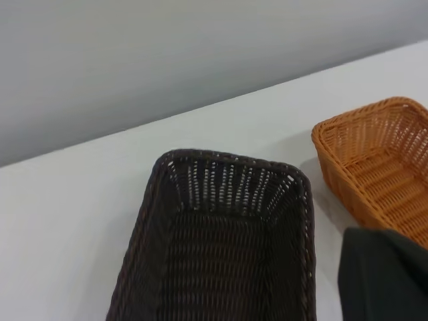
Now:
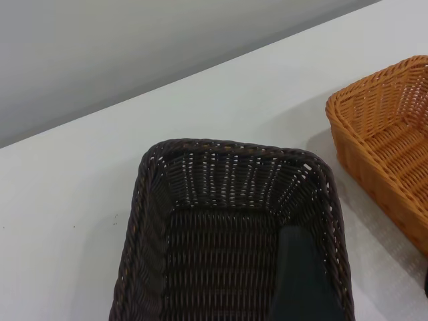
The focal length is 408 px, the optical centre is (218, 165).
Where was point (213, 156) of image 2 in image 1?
[214, 164]
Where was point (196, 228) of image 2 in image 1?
[196, 226]
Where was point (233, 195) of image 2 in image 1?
[229, 201]
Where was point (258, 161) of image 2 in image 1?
[250, 171]
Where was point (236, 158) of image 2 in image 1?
[232, 168]
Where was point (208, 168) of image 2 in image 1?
[209, 175]
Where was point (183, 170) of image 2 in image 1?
[189, 176]
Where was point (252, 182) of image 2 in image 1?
[245, 190]
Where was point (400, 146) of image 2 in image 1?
[380, 172]
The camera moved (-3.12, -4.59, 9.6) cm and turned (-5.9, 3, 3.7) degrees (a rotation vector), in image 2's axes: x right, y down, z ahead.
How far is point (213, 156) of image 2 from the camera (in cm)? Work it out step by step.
Same point in image 1: (214, 164)
Lens distortion: small
Corrected for the turn = (214, 164) rotated by (5.9, -3, -3.7) degrees = (191, 123)
Parallax in y = 123 − 156 = -33 px
Pixels from centre = 123 − 165 = -42 px
Depth = (focal length × move down − pixels from centre × move ahead) / parallax = (408 × (-4.59) − (-42) × 9.6) / (-33) = (-1872.72 − (-403.2)) / (-33) = -1469.52 / (-33) = 44.5 cm
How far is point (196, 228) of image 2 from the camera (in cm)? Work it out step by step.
Same point in image 1: (196, 226)
Lens distortion: small
Corrected for the turn = (196, 226) rotated by (5.9, -3, -3.7) degrees = (177, 186)
Parallax in y = 186 − 228 = -42 px
Pixels from centre = 186 − 165 = 21 px
Depth = (focal length × move down − pixels from centre × move ahead) / parallax = (408 × (-4.59) − 21 × 9.6) / (-42) = (-1872.72 − 201.6) / (-42) = -2074.32 / (-42) = 49.4 cm
